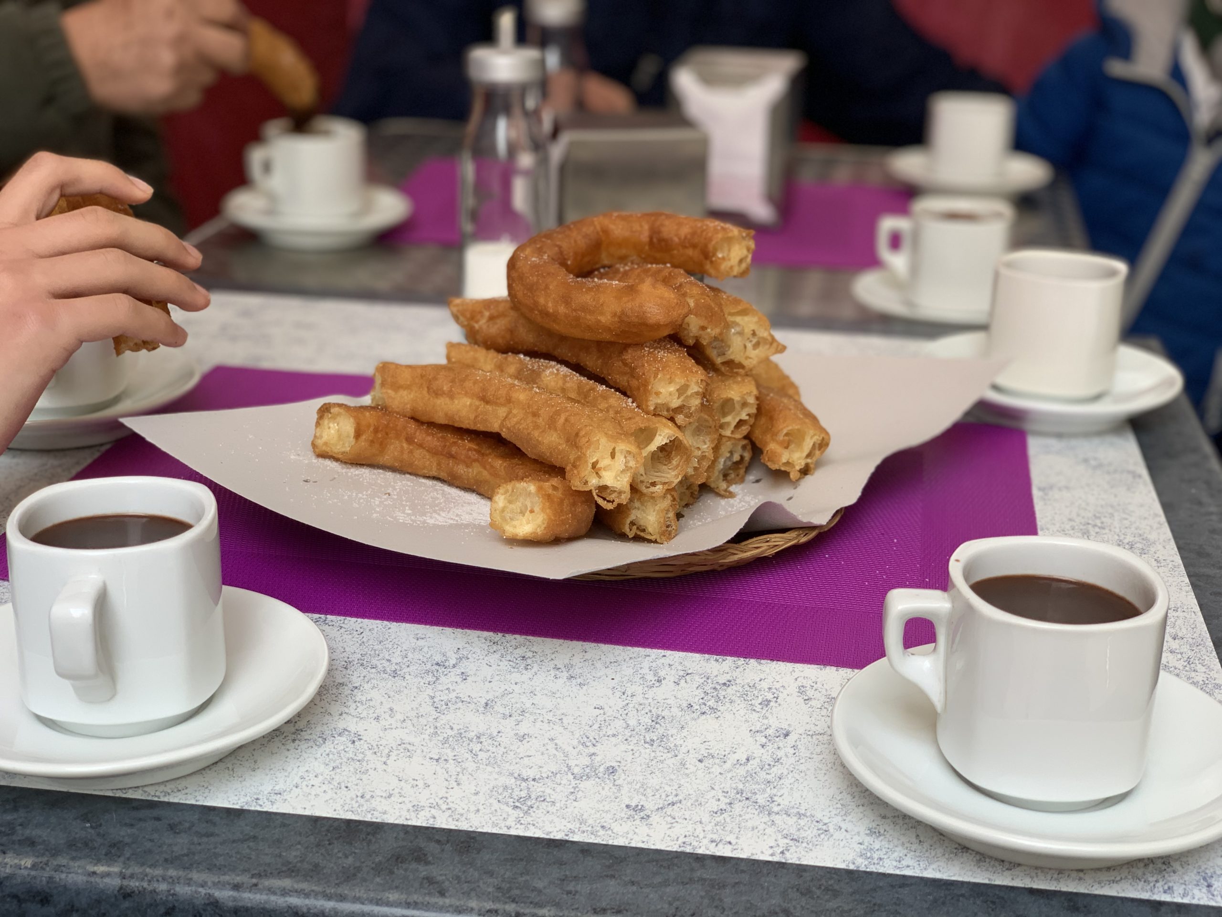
<question>closer one? the white ceramic cup seen at (1037, 673) / the purple placemat seen at (784, 246)</question>
<answer>white ceramic cup</answer>
<question>what is distance of the spot at (123, 299) to the camera
Measure in mm. Leave out the unit.</question>
<answer>769</answer>
<question>From the camera, how far is the pile of churro? Measure in mm. Leave out the unit.</question>
<answer>761</answer>
<question>For this image, is the wicker basket less than 1000 millimetres away from the camera? Write 1 for yes and 0 for no.</question>
<answer>1</answer>
<question>Tell me the distance from the viewpoint to the fried dough stick seen at (462, 467). Measure in mm. Leave out the unit.</question>
<answer>769</answer>
<question>Looking at this photo, what's the depth of the clear glass bottle seen at (501, 156)? Measure in mm. Leave out the unit.</question>
<answer>1128</answer>
<question>how far is it the purple placemat seen at (784, 246) to the pile of churro seen at (595, 385)
Measure in mm. Leave out the unit.</question>
<answer>515</answer>
